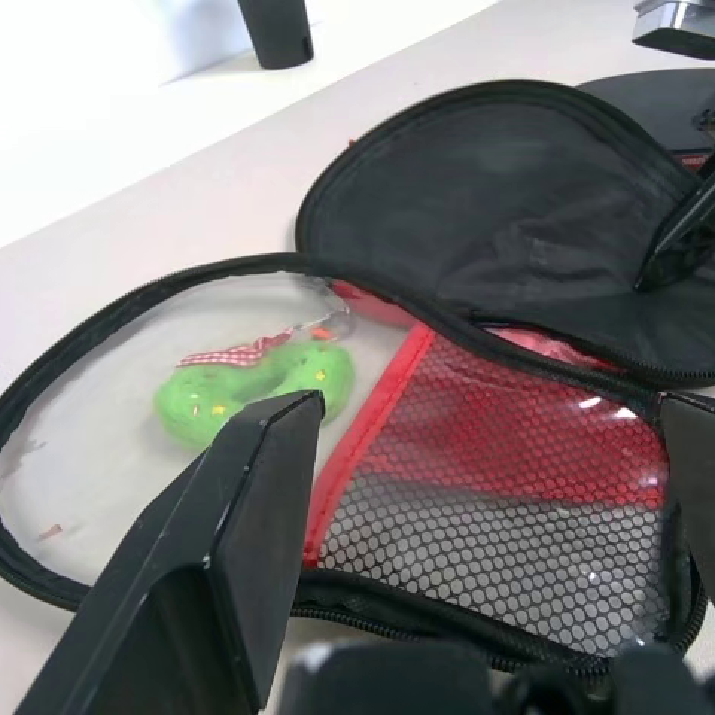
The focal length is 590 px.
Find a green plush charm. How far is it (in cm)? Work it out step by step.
Position in the image: (210, 386)
Edges: (155, 410), (352, 368)
Apparent span = √((352 − 155)² + (410 − 368)²) = 201 px
True span ≈ 8.0 cm
Depth = focal length × true span / apparent span = 590 × 8.0 / 201 = 23.5 cm
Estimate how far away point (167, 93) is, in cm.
58.2
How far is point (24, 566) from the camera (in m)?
0.192
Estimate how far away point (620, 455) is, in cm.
20.3
